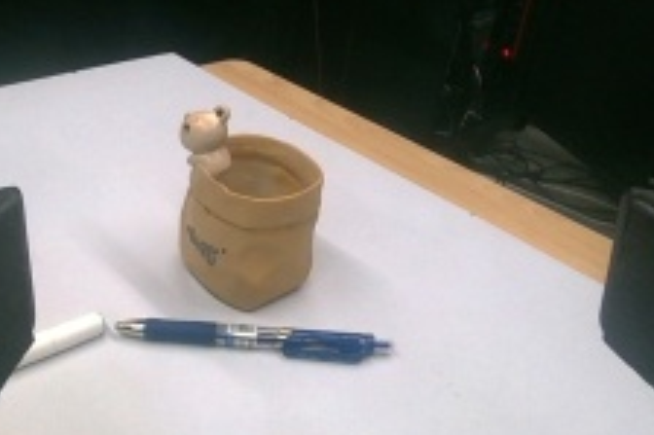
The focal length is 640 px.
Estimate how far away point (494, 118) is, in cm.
209.6
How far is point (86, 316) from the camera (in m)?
0.336
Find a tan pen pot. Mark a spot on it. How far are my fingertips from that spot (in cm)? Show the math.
Where the fingertips would meet: at (296, 209), depth ≈ 11.2 cm
Tan pen pot: at (252, 208), depth ≈ 33.1 cm
Ahead = object depth − fingertip depth = 33.1 − 11.2 = 21.9 cm
Right of the fingertips ≈ -0.6 cm
Down from the fingertips ≈ 1.2 cm
Total distance = √(ahead² + right² + down²) = √(21.9² + (-0.6)² + 1.2²) = 21.9 cm
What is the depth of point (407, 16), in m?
1.582
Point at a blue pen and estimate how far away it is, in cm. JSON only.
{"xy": [328, 345], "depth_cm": 33.9}
